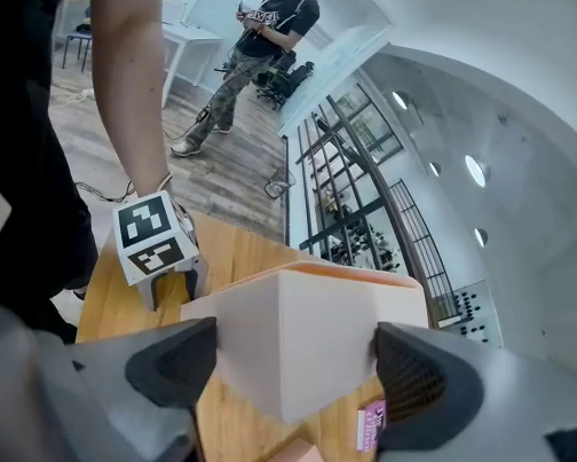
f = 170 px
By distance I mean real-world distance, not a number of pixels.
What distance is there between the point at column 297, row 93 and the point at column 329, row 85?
About 0.96 metres.
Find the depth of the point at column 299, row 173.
About 2.16 metres.
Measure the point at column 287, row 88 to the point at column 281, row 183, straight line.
About 2.63 metres.
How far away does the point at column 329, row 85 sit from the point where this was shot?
About 1.94 metres.
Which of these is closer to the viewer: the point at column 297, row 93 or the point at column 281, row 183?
The point at column 281, row 183.
